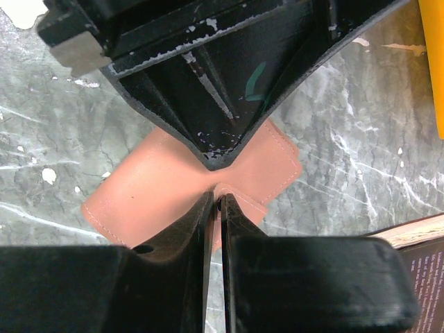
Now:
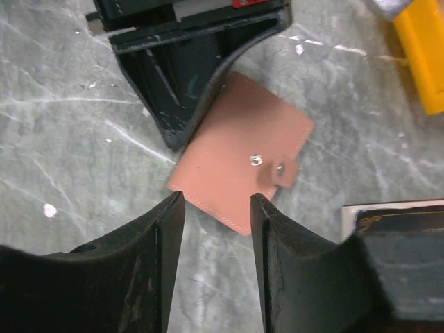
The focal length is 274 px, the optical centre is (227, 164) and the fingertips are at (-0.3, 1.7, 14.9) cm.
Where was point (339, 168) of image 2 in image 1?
[324, 204]
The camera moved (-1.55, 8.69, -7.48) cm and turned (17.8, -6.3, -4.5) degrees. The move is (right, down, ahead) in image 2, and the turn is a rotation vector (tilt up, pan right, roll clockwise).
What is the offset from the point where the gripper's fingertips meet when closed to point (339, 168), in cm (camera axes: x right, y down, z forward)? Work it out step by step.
In image 1: (324, 204)
Lens distortion: small
Without the rotation = (324, 204) rotated by (-17.8, 6.3, 4.5) degrees = (365, 313)
Disparity in y = 313 - 168 = 145 px
Pixels from centre = 313 - 164 = 149 px
Depth = (focal length * move down - pixels from centre * move ahead) / disparity = (274 * 8.69 - 149 * (-7.48)) / 145 = (2381.06 - (-1114.52)) / 145 = 3495.58 / 145 = 24.1 cm
Right of the camera: about 10.0 cm
Down from the camera: about 0.3 cm
From the fingertips = (right, down, depth) - fingertips = (10.0, 0.3, 24.1) - (-0.3, 1.7, 14.9) = (10.3, -1.4, 9.2) cm
Between the fingers? no
